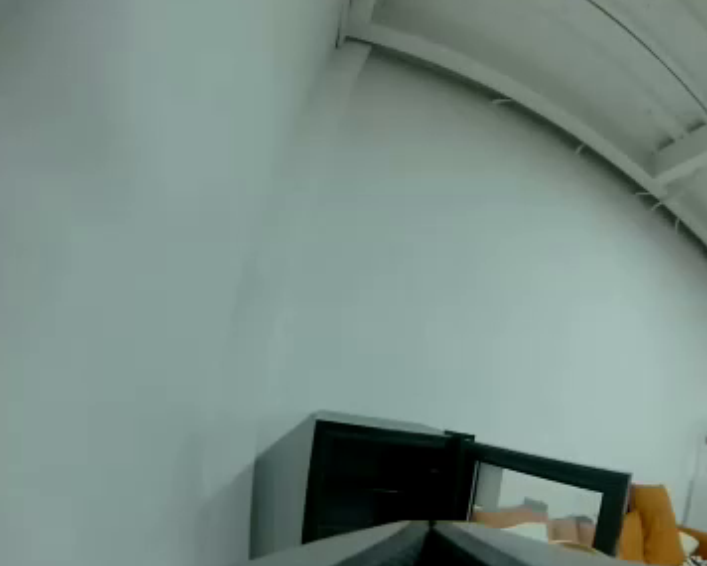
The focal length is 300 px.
**What distance is pixel x=296, y=479 from the camera at? No need to be exact. Say it as you would aloud.**
eighty-three centimetres

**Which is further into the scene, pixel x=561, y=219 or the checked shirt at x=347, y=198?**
not found

**What distance is the fridge at x=380, y=477 from the camera at? No need to be exact. Say it as you would aloud.**
eighty-one centimetres

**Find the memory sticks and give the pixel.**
not found

**What's the distance to pixel x=634, y=326 from the camera position? No need to be exact. Say it as you would aloud.**
one hundred twenty-eight centimetres

